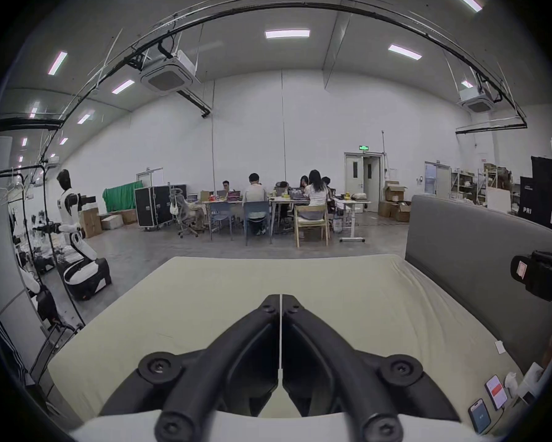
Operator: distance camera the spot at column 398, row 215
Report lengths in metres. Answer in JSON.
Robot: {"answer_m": 4.330}
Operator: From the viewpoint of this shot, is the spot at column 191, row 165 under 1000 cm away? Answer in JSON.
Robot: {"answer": true}
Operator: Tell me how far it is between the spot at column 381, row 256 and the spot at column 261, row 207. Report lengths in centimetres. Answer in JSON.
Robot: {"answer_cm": 216.8}
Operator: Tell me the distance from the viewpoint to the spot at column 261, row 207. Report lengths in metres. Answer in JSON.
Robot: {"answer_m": 3.016}
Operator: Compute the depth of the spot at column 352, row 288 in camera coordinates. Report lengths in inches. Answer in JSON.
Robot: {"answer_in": 34.4}
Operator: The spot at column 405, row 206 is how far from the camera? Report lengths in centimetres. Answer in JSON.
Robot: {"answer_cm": 419.4}
